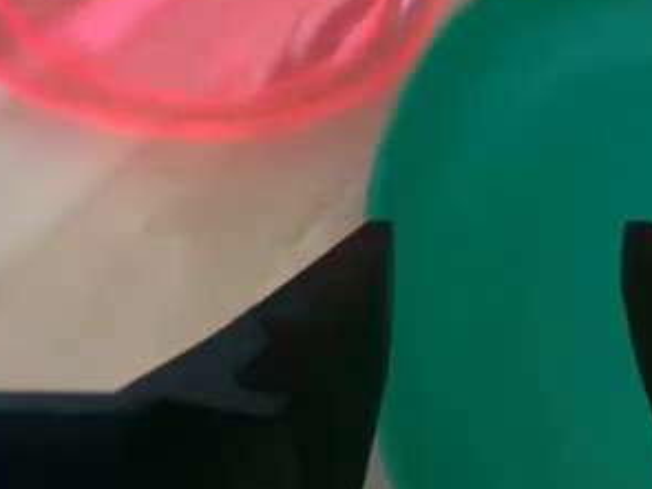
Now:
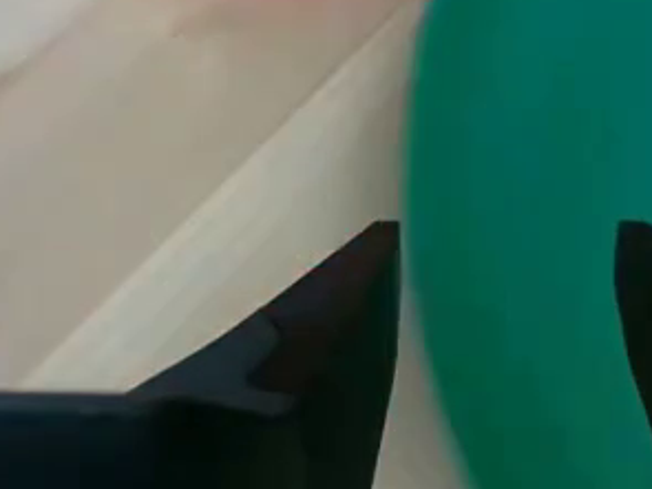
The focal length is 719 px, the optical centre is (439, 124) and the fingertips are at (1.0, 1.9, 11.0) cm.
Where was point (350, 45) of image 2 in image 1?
[298, 230]
